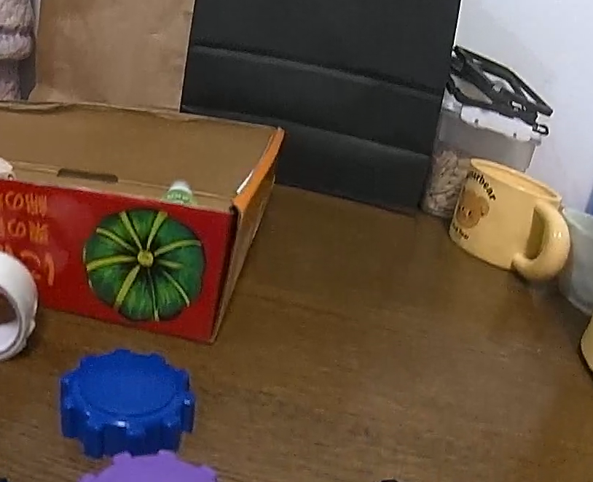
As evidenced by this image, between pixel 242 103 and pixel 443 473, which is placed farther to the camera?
pixel 242 103

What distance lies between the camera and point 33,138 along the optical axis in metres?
0.46

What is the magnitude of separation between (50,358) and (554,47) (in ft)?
2.12

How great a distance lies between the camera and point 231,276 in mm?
264

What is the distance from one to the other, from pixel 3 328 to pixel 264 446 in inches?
5.29

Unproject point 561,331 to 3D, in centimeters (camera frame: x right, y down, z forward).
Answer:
(21.1, 5.9, 38.7)

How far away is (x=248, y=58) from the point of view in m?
0.53

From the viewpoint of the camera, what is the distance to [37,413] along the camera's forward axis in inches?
7.58

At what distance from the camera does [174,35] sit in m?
0.57

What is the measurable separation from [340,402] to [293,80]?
14.59 inches

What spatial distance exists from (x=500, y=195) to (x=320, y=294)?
22.2cm

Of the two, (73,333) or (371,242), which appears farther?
(371,242)

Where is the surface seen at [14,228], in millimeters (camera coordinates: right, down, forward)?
(-138, -11, 244)

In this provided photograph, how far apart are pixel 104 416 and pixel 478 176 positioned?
405mm

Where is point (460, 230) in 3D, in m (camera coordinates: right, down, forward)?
(0.155, -0.014, 0.500)

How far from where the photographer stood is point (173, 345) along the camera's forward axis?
0.26 m

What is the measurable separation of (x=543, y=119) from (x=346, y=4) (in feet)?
0.97

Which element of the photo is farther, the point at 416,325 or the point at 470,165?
the point at 470,165

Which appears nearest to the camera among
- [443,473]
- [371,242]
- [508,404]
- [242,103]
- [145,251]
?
[443,473]

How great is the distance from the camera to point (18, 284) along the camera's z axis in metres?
0.21

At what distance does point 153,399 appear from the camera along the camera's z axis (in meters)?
0.19

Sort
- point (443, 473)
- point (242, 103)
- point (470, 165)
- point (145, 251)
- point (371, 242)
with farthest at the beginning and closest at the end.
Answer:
point (242, 103) > point (470, 165) > point (371, 242) > point (145, 251) > point (443, 473)

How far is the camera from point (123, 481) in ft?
0.48
